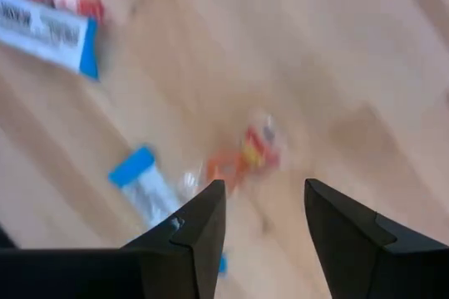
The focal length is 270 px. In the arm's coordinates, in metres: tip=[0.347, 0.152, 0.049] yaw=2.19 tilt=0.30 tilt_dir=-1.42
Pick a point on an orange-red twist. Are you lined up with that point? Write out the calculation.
Orange-red twist: at (247, 159)
Spot straight below the gripper: (287, 159)
Offset right in the picture ≈ -0.024 m
Offset up in the picture ≈ 0.000 m
Picture right, in the arm's axes = (cos(yaw), sin(yaw)) = (cos(2.19), sin(2.19)) = (-0.580, 0.814)
Picture up, in the arm's axes = (-sin(yaw), cos(yaw)) = (-0.814, -0.580)
Move = offset right × picture right + offset up × picture up = -0.024 × (-0.580, 0.814) + 0.000 × (-0.814, -0.580) = (0.014, -0.020) m
Target = tip + move = (0.347, 0.152) + (0.014, -0.020) = (0.361, 0.132) m
Length of the move = √(0.014² + (-0.020)²) = 0.024 m
Lined up (within 0.02 m)? 0.024 ≥ 0.02, so no
